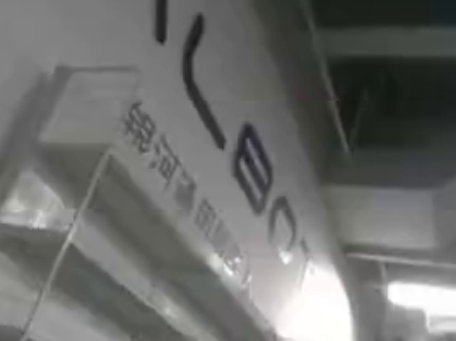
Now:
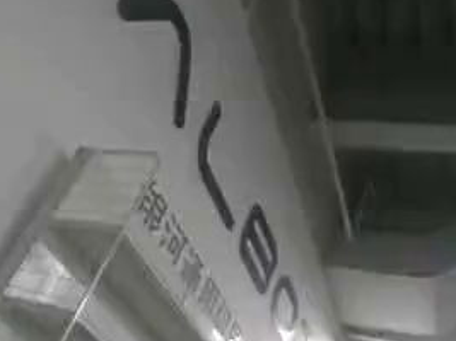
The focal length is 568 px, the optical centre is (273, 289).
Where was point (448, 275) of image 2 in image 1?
[446, 186]
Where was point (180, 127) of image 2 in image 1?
[161, 42]
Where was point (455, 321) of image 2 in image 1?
[455, 234]
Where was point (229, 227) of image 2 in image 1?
[221, 146]
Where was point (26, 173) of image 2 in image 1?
[5, 96]
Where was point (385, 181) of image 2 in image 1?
[380, 92]
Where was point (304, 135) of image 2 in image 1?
[294, 46]
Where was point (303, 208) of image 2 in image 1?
[296, 125]
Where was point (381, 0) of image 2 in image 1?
out of view
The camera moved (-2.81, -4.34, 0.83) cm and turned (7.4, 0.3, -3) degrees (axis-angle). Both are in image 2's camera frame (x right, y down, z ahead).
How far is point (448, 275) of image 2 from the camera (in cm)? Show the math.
Match in image 1: (446, 186)
Lens distortion: small
Without the rotation = (446, 186) rotated by (-7.4, -0.3, 3) degrees = (444, 269)
Shift in y = 269 - 275 = -6 px, too small to triangulate
Estimated depth ≈ 478.2 cm
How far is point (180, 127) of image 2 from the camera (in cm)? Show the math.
Match in image 1: (161, 42)
Lens distortion: small
Without the rotation = (161, 42) rotated by (-7.4, -0.3, 3) degrees = (174, 120)
Shift in y = 120 - 127 = -7 px, too small to triangulate
Estimated depth ≈ 270.0 cm
